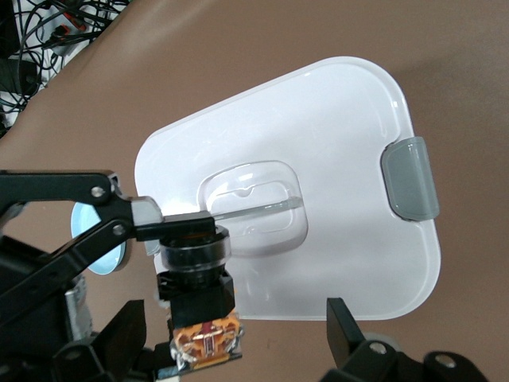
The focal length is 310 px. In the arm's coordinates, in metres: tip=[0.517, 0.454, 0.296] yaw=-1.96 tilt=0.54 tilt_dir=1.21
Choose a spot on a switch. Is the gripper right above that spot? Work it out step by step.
Switch: pixel (207, 341)
Spot straight below the gripper: (235, 304)
Error right in the picture ≈ -0.001 m
Error up in the picture ≈ -0.008 m
Picture right, in the arm's axes = (cos(yaw), sin(yaw)) = (cos(-1.96), sin(-1.96)) = (-0.379, -0.925)
Picture up, in the arm's axes = (-sin(yaw), cos(yaw)) = (0.925, -0.379)
Move = error right × picture right + error up × picture up = -0.001 × (-0.379, -0.925) + (-0.008) × (0.925, -0.379) = (-0.007, 0.004) m
New position = tip + move = (0.517, 0.454) + (-0.007, 0.004) = (0.510, 0.458) m
Length of the move = √((-0.007)² + 0.004²) = 0.008 m
Lined up (within 0.02 m)? 0.008 < 0.02, so yes
